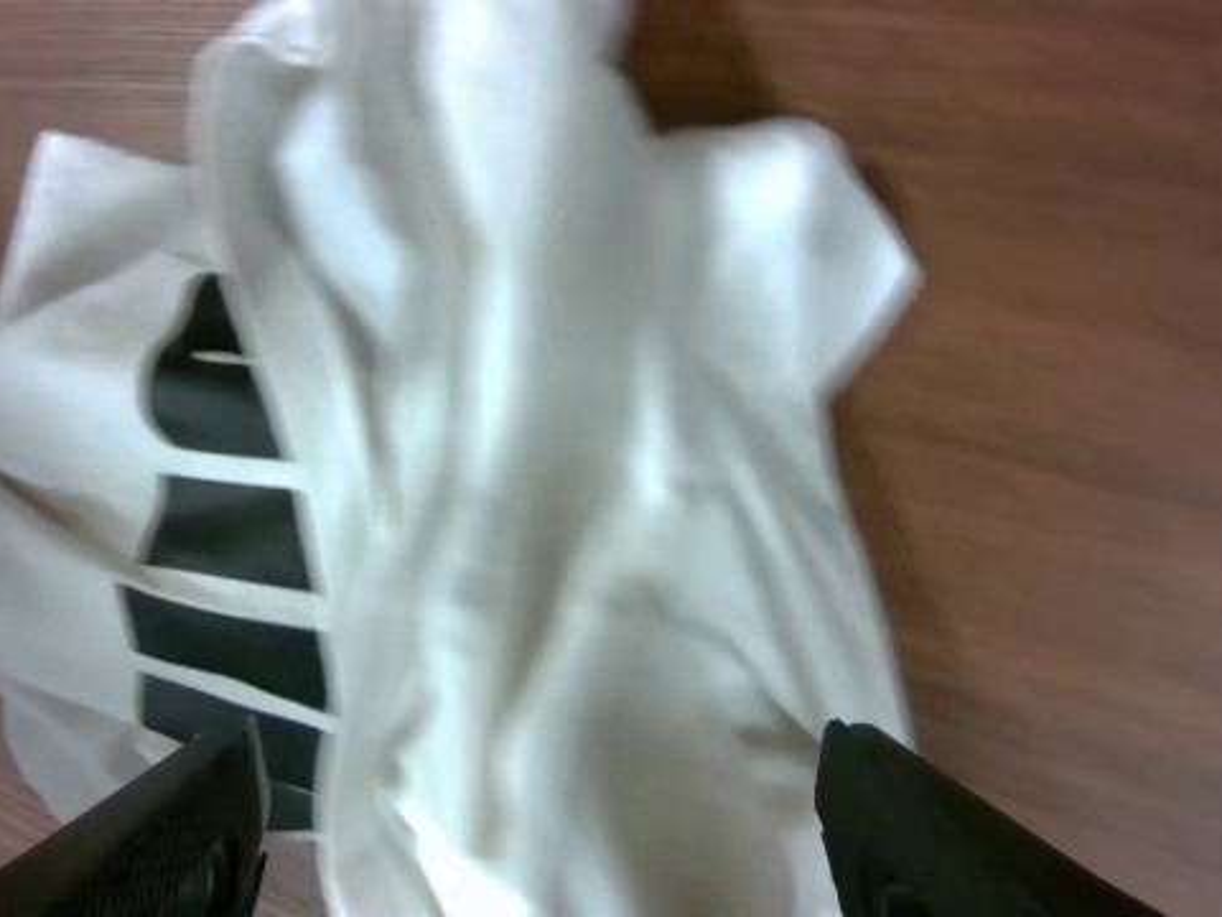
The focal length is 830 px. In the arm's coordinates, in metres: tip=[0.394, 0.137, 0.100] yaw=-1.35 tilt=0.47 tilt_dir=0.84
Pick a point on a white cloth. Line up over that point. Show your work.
White cloth: at (563, 304)
Where the gripper would land: (661, 621)
Gap right in the image ≈ -0.019 m
Gap up in the image ≈ 0.061 m
Image right, in the arm's axes = (cos(yaw), sin(yaw)) = (cos(-1.35), sin(-1.35)) = (0.219, -0.976)
Image up, in the arm's axes = (-sin(yaw), cos(yaw)) = (0.976, 0.219)
Move = gap right * image right + gap up * image up = -0.019 * (0.219, -0.976) + 0.061 * (0.976, 0.219) = (0.055, 0.032) m
Target = tip + move = (0.394, 0.137) + (0.055, 0.032) = (0.449, 0.169) m
Distance to move = sqrt(0.055^2 + 0.032^2) = 0.064 m
Lined up before the move (within 0.02 m)? 0.064 >= 0.02, so no
